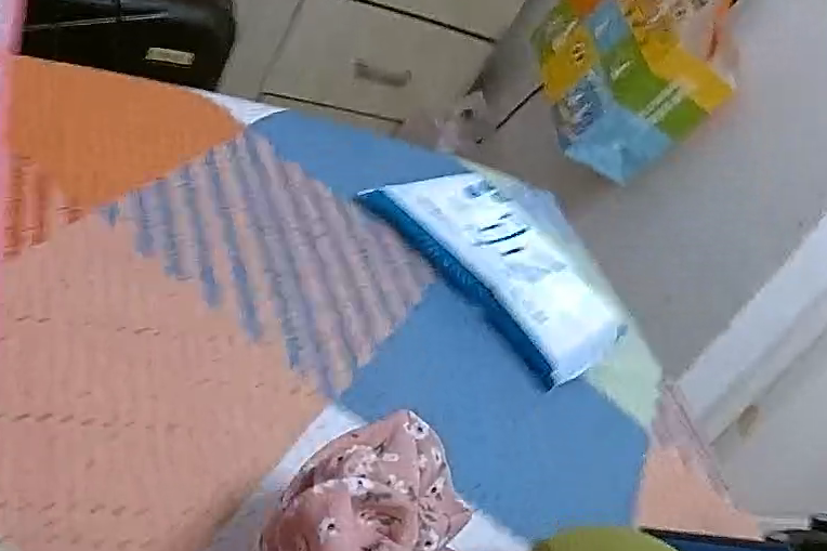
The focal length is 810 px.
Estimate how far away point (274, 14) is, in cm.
106.0
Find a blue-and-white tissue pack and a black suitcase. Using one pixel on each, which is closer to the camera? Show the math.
Blue-and-white tissue pack: pixel (473, 225), depth ≈ 37.4 cm
Black suitcase: pixel (154, 15), depth ≈ 77.3 cm
Compare the depths: 37.4 < 77.3
Answer: blue-and-white tissue pack
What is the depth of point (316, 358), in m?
0.296
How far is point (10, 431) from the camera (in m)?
0.214
